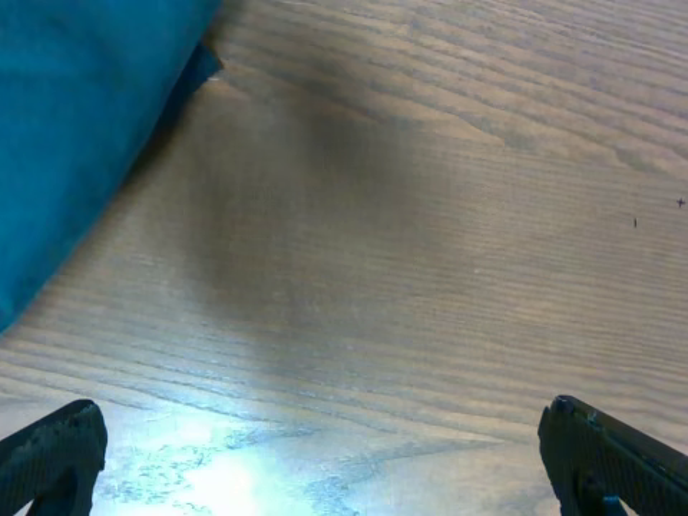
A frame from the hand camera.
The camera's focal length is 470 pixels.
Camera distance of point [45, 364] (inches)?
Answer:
9.2 inches.
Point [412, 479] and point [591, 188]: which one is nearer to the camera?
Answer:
Point [412, 479].
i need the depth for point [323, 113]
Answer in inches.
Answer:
11.0 inches.
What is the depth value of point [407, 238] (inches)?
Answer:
11.0 inches.
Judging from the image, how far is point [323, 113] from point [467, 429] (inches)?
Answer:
8.0 inches.
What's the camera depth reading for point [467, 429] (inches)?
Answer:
10.7 inches.
